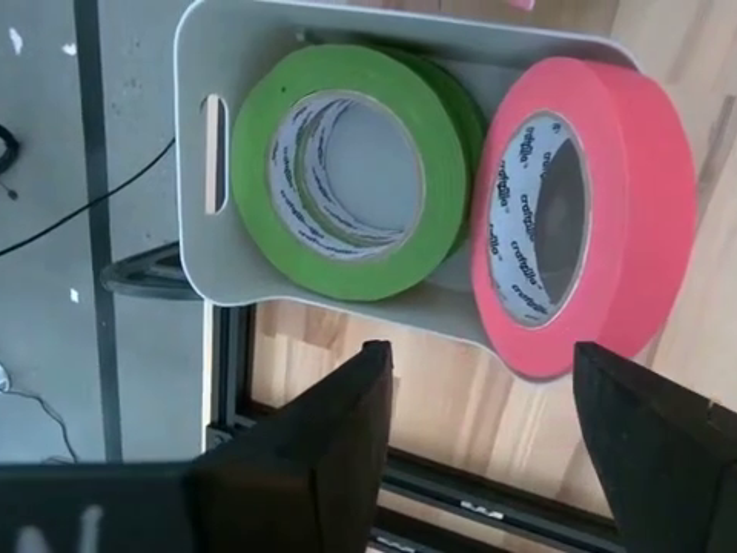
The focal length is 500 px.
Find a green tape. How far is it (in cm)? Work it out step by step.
Location: (356, 69)
Edges: (326, 296), (373, 52)
Size in pixels = √((373 - 326)² + (296 - 52)²) = 248 px
True size ≈ 11.9 cm
Depth = focal length × true size / size in pixels = 500 × 11.9 / 248 = 24.0 cm
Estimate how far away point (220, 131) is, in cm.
23.9
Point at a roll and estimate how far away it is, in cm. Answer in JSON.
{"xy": [588, 105], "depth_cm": 15.8}
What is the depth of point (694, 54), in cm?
23.1
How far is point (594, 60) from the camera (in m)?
0.181
